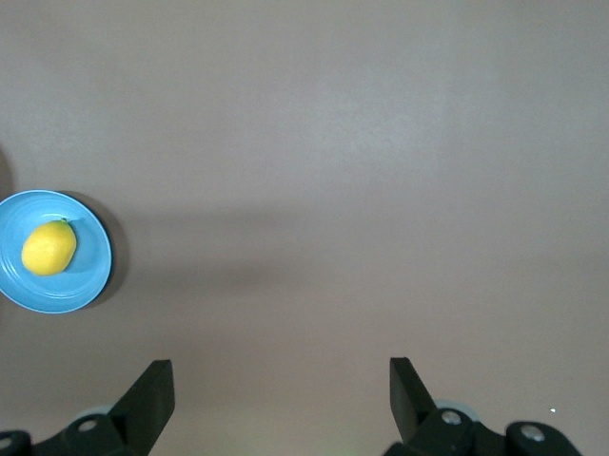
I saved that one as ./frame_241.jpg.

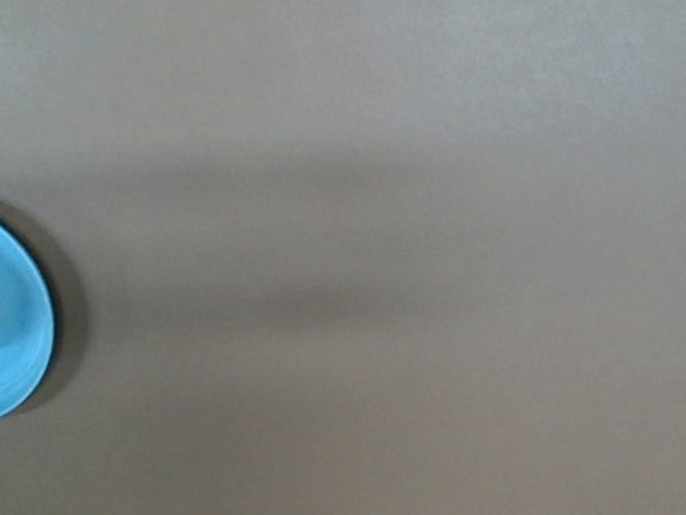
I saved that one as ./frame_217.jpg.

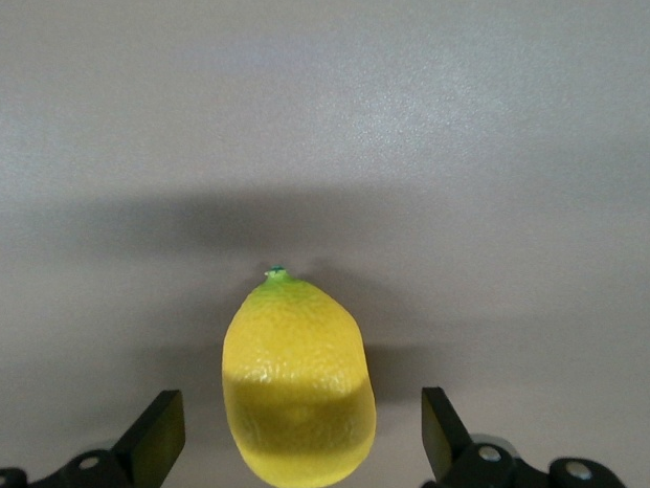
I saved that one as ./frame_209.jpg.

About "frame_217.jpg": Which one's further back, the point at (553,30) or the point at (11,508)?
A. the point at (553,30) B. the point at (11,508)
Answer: B. the point at (11,508)
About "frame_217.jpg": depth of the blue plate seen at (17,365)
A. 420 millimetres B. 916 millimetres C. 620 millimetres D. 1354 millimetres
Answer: C. 620 millimetres
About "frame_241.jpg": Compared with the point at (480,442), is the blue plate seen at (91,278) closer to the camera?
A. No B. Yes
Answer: A. No
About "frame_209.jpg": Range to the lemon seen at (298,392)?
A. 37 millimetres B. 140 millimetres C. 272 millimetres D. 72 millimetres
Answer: B. 140 millimetres
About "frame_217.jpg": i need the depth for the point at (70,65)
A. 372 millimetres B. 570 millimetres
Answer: B. 570 millimetres
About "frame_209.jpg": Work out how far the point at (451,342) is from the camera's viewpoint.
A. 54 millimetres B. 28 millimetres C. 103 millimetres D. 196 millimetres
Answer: D. 196 millimetres
